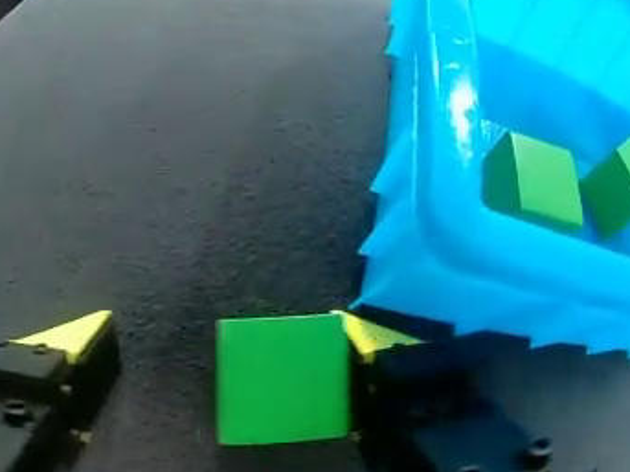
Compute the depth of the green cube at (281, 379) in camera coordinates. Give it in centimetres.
8.1 centimetres
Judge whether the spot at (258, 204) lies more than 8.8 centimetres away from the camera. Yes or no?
yes
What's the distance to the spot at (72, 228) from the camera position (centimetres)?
11.2 centimetres
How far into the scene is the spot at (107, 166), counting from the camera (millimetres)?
123 millimetres
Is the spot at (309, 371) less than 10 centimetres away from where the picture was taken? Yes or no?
yes
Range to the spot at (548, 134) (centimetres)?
15.7 centimetres
